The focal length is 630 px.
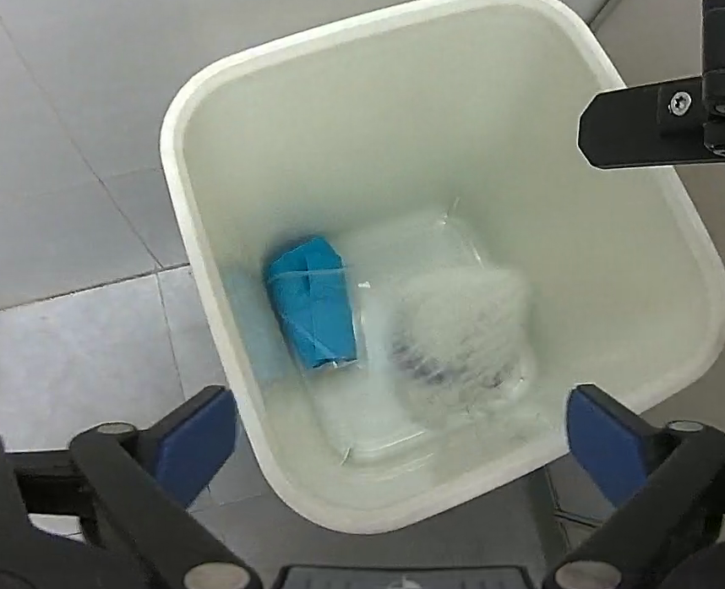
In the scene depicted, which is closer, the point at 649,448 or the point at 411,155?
the point at 649,448

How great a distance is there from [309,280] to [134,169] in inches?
5.88

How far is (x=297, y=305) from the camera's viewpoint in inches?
17.95

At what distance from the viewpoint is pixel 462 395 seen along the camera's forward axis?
1.475 ft

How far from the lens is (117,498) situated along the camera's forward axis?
77 millimetres

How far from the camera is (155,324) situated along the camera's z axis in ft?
2.202

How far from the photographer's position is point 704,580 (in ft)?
0.181

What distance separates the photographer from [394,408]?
17.60 inches

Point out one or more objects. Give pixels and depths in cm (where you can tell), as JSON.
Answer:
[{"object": "clear plastic tray", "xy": [458, 343]}, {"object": "white square bin", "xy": [377, 22], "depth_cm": 28.4}]

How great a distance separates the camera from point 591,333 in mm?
376

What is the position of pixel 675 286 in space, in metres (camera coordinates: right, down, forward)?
(0.153, -0.002, 0.282)

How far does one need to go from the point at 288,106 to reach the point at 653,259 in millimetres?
203

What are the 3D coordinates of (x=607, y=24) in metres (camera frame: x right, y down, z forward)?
(0.159, -0.175, 0.362)

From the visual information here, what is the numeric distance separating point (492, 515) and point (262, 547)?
246 millimetres

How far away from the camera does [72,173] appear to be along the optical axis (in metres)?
0.394

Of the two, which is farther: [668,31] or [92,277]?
[92,277]

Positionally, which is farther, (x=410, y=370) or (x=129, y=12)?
(x=410, y=370)

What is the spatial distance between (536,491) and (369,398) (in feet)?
0.986
